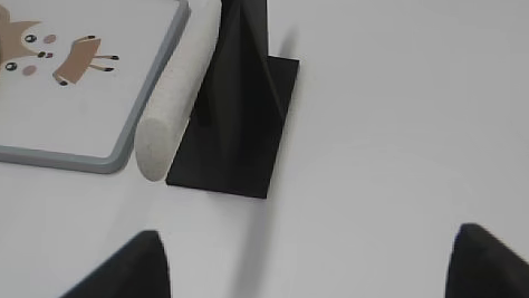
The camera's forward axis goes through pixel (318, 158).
Question: What move, in mm along the camera axes (x forward, y right, z down), would bring the gripper's fingertips exactly to the handle?
Answer: 141, -73, -42

